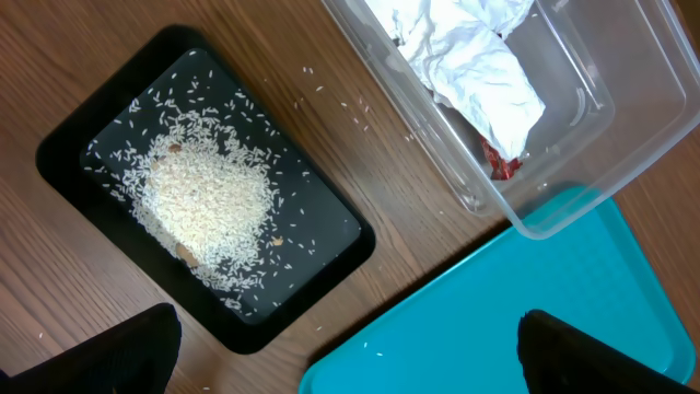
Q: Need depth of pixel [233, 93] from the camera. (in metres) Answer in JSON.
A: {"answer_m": 0.341}
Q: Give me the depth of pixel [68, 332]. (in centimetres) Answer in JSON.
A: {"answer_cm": 37.1}
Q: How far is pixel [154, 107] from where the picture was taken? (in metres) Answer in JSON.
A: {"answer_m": 0.337}
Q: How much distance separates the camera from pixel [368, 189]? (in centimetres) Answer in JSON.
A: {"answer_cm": 37.2}
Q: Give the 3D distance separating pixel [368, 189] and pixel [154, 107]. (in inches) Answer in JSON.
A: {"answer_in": 8.7}
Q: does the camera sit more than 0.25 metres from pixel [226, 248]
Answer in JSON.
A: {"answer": true}
